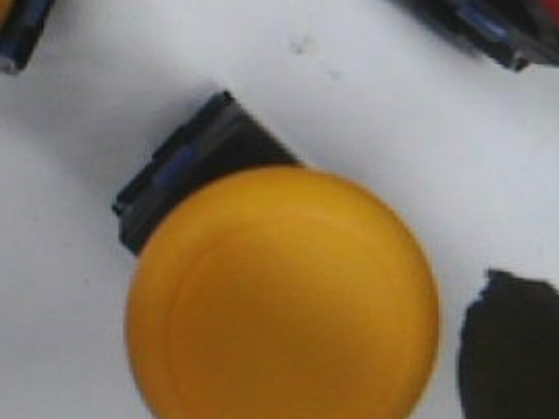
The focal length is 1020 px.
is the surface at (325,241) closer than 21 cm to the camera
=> Yes
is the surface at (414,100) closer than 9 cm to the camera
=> No
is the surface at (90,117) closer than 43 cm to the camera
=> Yes
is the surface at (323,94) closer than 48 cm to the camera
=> Yes
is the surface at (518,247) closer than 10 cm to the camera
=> No
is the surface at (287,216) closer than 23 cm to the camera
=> Yes
